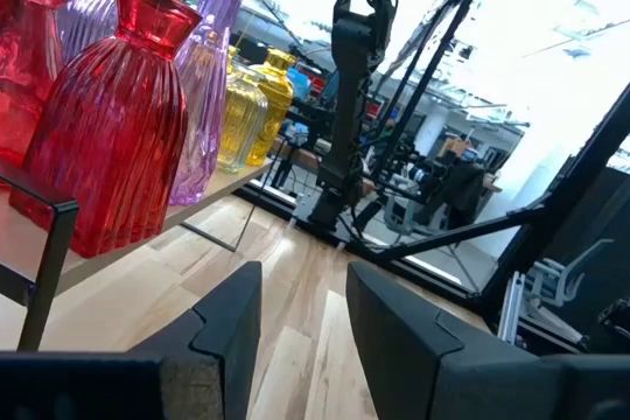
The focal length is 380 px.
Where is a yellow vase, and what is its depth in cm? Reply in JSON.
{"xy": [277, 86], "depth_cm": 39.3}
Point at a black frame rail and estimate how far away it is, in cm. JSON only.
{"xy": [33, 293], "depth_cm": 13.6}
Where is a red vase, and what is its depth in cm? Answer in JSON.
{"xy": [103, 153], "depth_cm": 15.7}
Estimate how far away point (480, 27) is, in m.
4.302
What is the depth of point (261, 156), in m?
0.439
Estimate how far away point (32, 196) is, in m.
0.129
